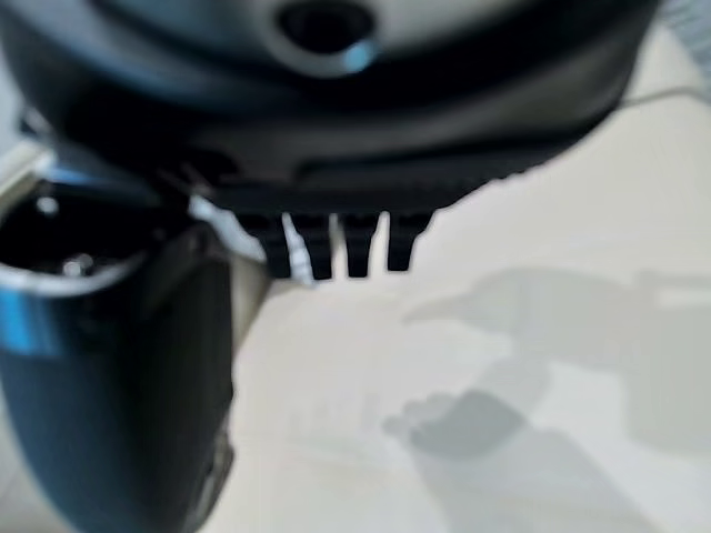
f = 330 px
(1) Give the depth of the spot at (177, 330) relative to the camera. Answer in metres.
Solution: Its depth is about 0.06 metres.
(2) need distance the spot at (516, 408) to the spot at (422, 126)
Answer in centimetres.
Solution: That's roughly 21 centimetres.
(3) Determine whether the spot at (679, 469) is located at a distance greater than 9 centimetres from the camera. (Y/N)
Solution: Y
